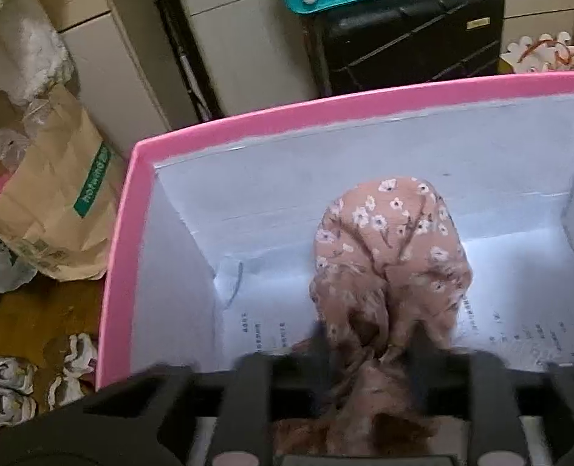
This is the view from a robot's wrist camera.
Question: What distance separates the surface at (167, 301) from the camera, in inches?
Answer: About 6.4 in.

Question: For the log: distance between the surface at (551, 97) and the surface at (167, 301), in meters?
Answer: My estimate is 0.166 m.

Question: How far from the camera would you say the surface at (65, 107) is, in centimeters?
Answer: 82.6 cm.

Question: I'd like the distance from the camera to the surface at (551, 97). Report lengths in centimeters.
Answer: Somewhere near 14.8 cm.

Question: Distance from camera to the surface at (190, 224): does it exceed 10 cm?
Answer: yes

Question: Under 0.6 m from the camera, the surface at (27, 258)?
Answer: no

